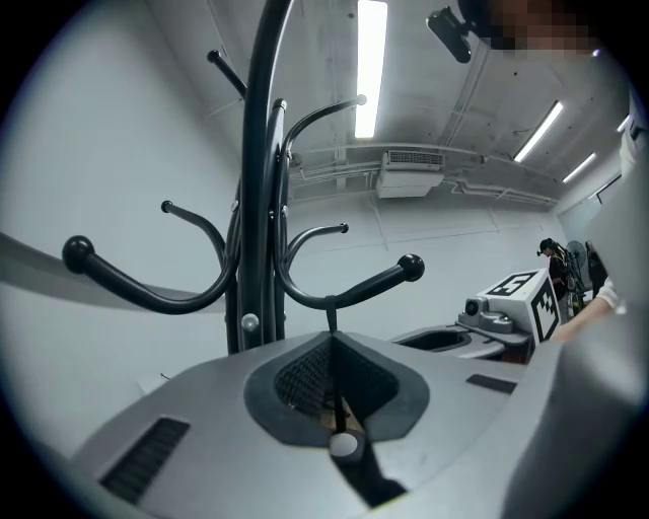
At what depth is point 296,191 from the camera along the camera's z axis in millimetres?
2517

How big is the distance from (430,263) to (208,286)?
2782 mm

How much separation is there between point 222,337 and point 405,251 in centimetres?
256.6

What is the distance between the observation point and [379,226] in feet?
7.736

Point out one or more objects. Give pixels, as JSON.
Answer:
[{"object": "strip light", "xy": [372, 66]}, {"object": "hanging cord", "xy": [332, 317]}]

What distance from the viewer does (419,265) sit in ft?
0.346

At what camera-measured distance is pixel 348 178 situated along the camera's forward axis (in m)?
2.520

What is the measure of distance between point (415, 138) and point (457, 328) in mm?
2789

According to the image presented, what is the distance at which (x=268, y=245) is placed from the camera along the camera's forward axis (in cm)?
12.9

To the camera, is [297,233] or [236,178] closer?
[236,178]

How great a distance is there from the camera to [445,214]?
2.334m

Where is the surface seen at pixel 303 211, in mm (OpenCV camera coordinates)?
(-413, -786, 2525)

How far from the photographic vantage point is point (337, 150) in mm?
1780

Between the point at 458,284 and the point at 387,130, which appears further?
the point at 458,284

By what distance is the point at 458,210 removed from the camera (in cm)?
233.9

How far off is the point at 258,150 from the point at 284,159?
68 mm

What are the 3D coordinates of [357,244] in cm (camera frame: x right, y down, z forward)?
(44.8, -19.5, 230.9)

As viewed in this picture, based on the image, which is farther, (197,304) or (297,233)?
(297,233)
